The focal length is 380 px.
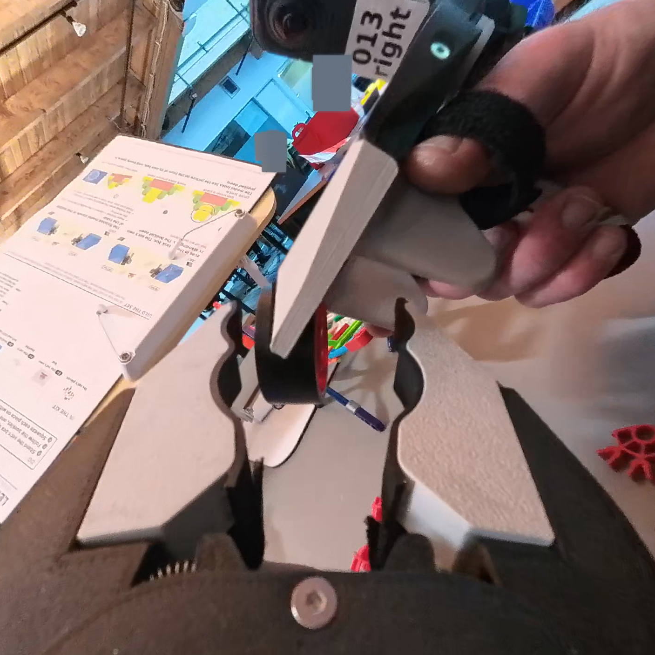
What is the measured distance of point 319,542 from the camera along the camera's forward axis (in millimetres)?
262

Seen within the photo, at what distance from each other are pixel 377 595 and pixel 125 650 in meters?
0.03

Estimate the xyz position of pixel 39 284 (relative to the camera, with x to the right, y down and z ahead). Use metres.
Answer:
(-0.330, -0.048, 0.423)

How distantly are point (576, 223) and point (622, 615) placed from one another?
0.432 ft

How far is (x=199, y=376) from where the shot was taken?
0.09 metres

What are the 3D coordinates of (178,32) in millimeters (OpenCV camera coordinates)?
(-1866, -3650, 4795)

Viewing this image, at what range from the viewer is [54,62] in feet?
13.82

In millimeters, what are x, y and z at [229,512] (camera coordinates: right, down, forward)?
(-19, 36, 70)

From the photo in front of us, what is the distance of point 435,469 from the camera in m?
0.07

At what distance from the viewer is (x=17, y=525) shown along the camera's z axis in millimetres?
59

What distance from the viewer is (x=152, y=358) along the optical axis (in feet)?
1.15

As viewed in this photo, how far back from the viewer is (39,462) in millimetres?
311

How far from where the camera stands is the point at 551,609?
51 millimetres

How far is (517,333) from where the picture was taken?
25.0cm

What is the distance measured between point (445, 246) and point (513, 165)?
29 millimetres
